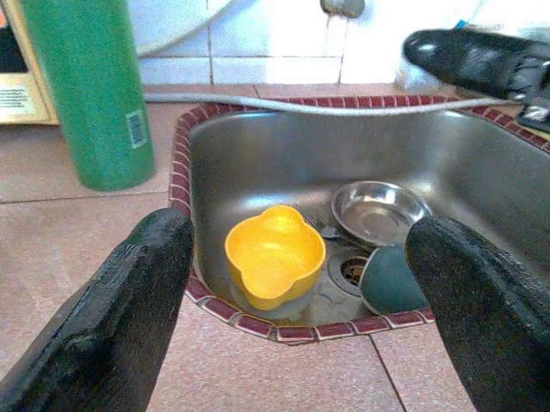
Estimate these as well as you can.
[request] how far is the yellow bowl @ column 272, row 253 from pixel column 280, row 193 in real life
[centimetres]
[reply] 14.1
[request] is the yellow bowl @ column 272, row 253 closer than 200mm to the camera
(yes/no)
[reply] No
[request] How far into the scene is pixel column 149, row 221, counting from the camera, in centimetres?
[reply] 8.9
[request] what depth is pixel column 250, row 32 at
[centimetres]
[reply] 45.3
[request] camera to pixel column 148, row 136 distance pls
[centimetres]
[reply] 26.4
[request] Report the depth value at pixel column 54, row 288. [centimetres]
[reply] 18.3
